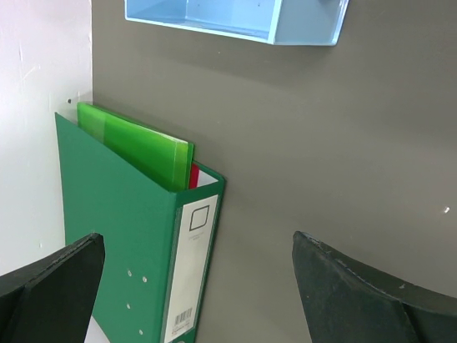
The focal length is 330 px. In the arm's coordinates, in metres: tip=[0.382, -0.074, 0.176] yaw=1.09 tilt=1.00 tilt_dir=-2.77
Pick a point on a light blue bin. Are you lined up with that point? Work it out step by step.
Light blue bin: pixel (241, 23)
Spot straight below the gripper: (355, 186)
Error right in the image ≈ -0.110 m
Error up in the image ≈ 0.128 m
Image right, in the arm's axes = (cos(yaw), sin(yaw)) = (cos(1.09), sin(1.09)) = (0.462, 0.887)
Image up, in the arm's axes = (-sin(yaw), cos(yaw)) = (-0.887, 0.462)
Move = error right · image right + error up · image up = -0.110 · (0.462, 0.887) + 0.128 · (-0.887, 0.462) = (-0.164, -0.038) m
Target = tip + move = (0.382, -0.074) + (-0.164, -0.038) = (0.218, -0.112) m
Length of the move = √((-0.164)² + (-0.038)²) = 0.168 m
Lined up (within 0.02 m)? 0.168 ≥ 0.02, so no
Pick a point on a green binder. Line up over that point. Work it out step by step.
Green binder: pixel (158, 231)
Spot straight below the gripper: (355, 186)
Error right in the image ≈ -0.144 m
Error up in the image ≈ -0.057 m
Image right, in the arm's axes = (cos(yaw), sin(yaw)) = (cos(1.09), sin(1.09)) = (0.462, 0.887)
Image up, in the arm's axes = (-sin(yaw), cos(yaw)) = (-0.887, 0.462)
Move = error right · image right + error up · image up = -0.144 · (0.462, 0.887) + (-0.057) · (-0.887, 0.462) = (-0.016, -0.154) m
Target = tip + move = (0.382, -0.074) + (-0.016, -0.154) = (0.366, -0.228) m
Length of the move = √((-0.016)² + (-0.154)²) = 0.155 m
Lined up to begin with (within 0.02 m)? 0.155 ≥ 0.02, so no
